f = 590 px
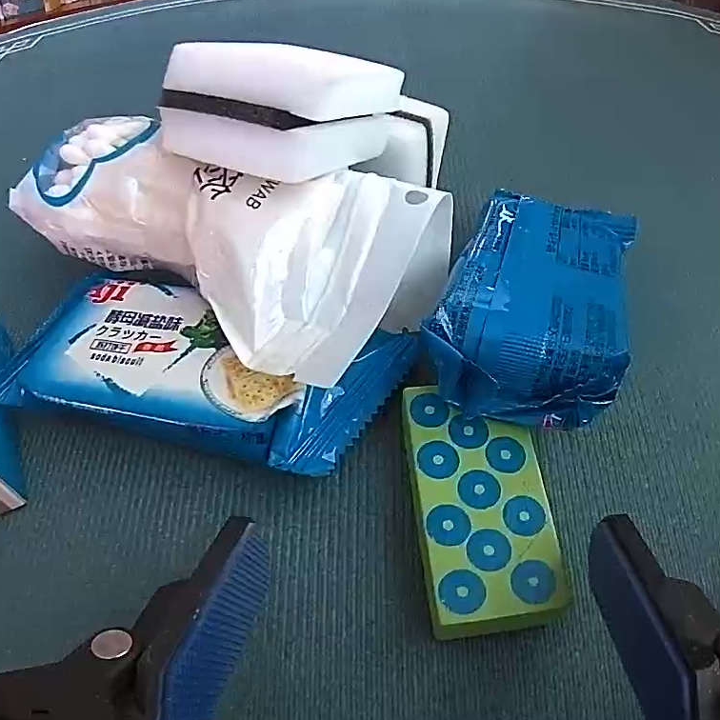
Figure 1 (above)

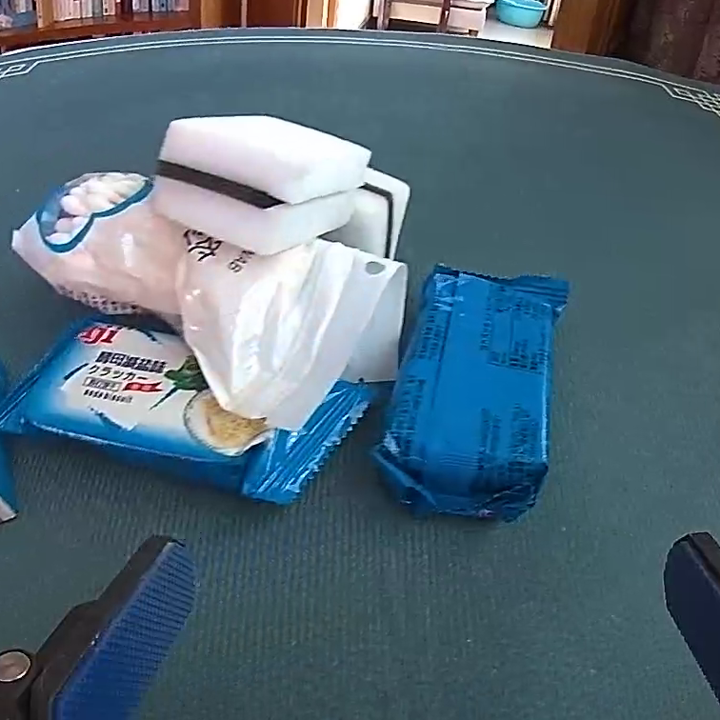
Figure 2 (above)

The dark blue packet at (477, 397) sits 0.17 meters from the camera.
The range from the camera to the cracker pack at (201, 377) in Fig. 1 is 0.13 meters.
